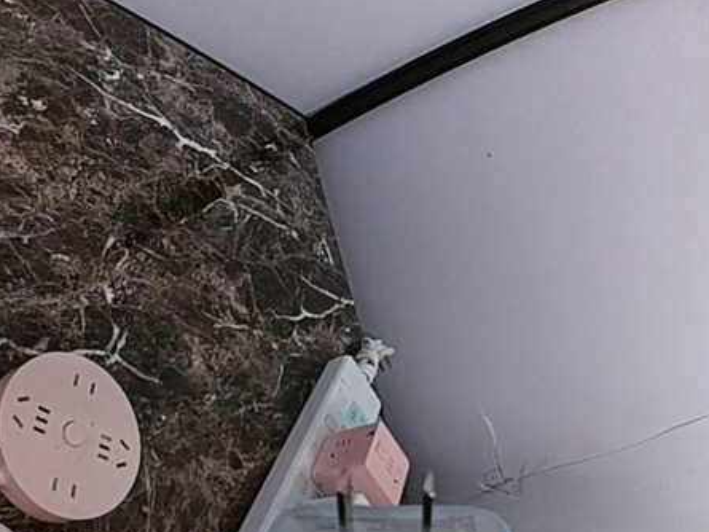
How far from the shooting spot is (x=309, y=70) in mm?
764

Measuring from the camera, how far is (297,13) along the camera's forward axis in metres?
0.65

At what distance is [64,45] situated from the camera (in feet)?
1.37

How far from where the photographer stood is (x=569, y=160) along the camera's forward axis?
691mm

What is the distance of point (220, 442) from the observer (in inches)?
16.55

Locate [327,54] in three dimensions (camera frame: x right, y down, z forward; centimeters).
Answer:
(-4.0, -29.9, 73.7)

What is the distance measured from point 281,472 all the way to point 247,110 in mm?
445

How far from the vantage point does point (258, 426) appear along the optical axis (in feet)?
1.53

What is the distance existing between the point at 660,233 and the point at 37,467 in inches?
27.17

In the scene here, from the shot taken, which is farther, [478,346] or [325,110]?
[325,110]

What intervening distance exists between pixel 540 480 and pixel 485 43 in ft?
2.04

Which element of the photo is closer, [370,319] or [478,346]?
[478,346]

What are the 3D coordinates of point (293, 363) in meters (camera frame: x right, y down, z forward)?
(-0.063, 0.101, 0.556)

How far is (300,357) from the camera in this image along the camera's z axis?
22.45 inches

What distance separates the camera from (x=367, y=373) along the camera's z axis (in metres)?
0.62

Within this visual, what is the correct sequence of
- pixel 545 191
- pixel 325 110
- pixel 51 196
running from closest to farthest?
pixel 51 196
pixel 545 191
pixel 325 110

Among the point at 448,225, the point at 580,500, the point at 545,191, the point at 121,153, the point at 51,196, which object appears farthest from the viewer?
the point at 448,225

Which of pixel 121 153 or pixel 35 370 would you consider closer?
pixel 35 370

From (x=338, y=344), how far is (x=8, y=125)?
43.5 cm

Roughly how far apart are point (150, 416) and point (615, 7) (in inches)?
31.02

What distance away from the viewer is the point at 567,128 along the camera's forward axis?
0.70 m

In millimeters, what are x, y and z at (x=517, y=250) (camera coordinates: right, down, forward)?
(217, -22, 711)

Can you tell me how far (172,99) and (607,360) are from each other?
595 millimetres
